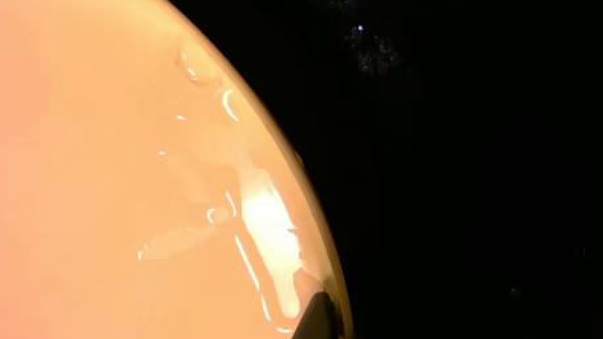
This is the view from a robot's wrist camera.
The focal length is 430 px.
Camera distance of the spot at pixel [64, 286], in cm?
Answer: 13.1 cm.
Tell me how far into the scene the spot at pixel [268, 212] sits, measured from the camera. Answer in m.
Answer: 0.101 m.
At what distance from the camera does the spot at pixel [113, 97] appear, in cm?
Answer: 10.9 cm.
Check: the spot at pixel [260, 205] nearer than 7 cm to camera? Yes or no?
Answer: No.
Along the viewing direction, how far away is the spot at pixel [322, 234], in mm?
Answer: 99 mm.
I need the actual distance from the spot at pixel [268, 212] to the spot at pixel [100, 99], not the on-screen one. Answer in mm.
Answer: 51 mm.
